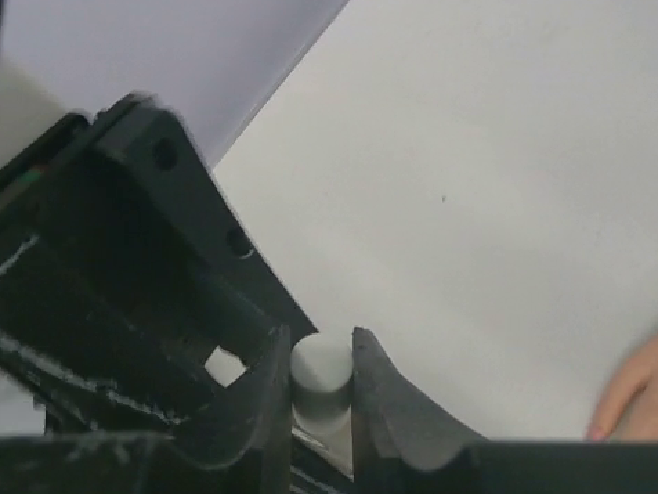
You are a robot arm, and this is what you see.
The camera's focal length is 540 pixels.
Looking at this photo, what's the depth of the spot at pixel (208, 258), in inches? The depth is 5.7 inches.
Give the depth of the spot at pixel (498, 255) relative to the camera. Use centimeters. 44.8 centimeters.
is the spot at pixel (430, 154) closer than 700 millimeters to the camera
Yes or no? yes
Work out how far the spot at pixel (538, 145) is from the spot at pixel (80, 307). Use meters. About 0.439 meters apart.
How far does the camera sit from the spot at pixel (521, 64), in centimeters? 52.3 centimeters.
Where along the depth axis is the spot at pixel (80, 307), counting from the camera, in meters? I'd estimate 0.121 meters.
